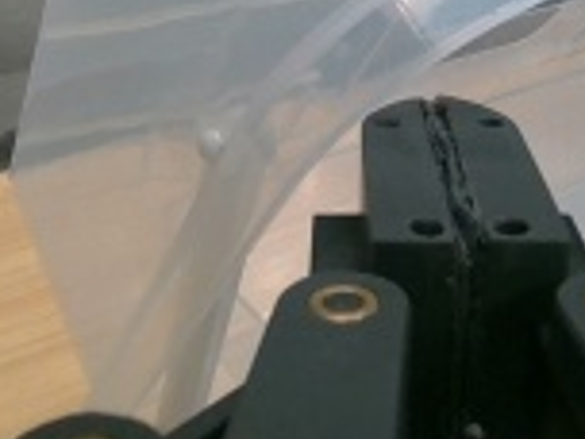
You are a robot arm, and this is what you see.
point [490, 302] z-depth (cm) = 8.1
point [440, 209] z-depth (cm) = 8.7
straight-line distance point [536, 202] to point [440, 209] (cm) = 1.0
